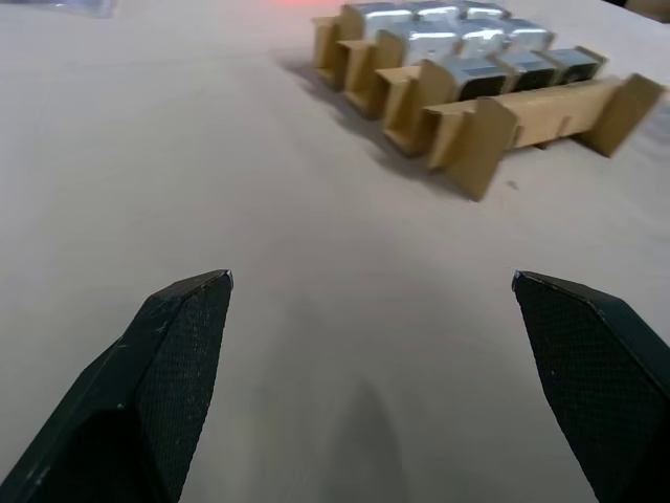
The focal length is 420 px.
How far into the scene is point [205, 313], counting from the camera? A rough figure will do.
Roughly 0.08 m from the viewpoint.
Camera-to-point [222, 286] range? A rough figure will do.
0.10 m, roughly.
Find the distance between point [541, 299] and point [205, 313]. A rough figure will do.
My estimate is 0.07 m.
